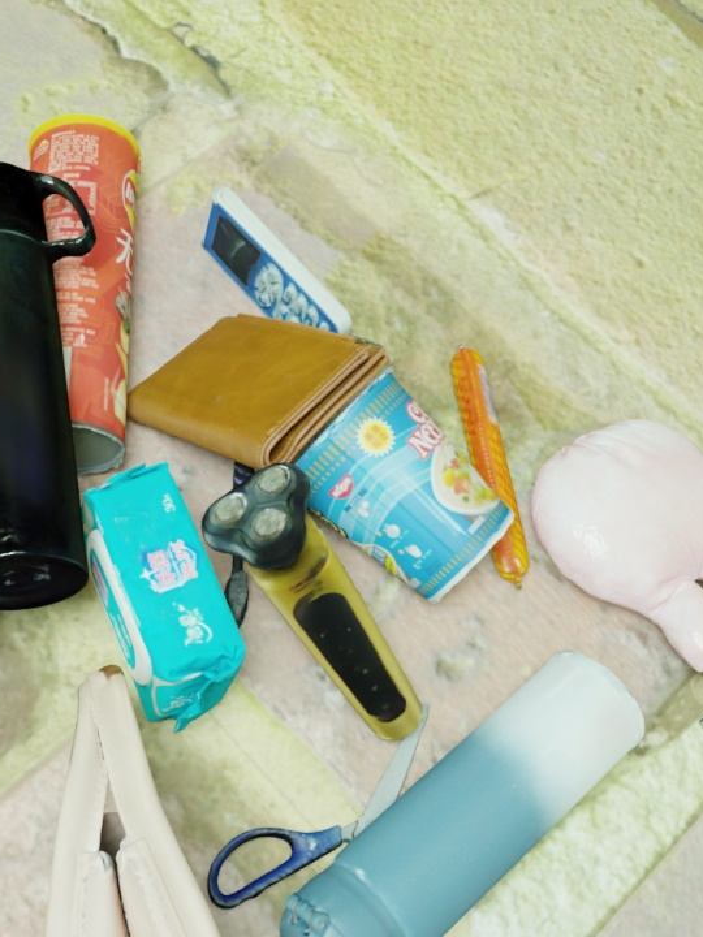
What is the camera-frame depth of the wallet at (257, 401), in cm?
69.3
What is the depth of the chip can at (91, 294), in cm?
71.8
